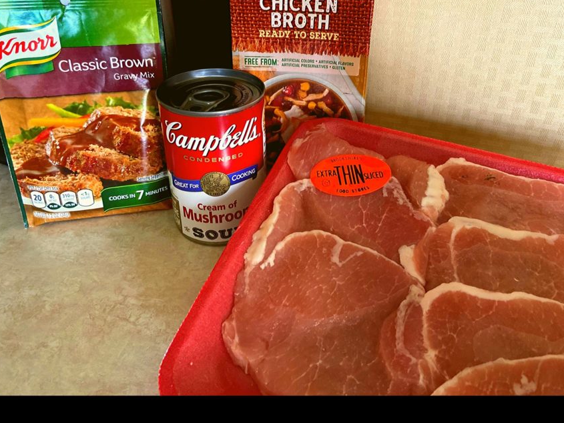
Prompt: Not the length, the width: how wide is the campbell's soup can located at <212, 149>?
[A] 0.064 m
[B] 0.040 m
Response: [A]

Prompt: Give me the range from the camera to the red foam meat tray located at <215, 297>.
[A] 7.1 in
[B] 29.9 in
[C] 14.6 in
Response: [C]

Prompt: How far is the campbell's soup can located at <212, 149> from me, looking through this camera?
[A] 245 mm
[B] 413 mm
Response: [B]

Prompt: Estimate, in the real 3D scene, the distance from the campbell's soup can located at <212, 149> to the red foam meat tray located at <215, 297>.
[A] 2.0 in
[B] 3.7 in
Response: [B]

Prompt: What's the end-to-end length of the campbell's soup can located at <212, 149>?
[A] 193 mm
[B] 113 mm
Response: [B]

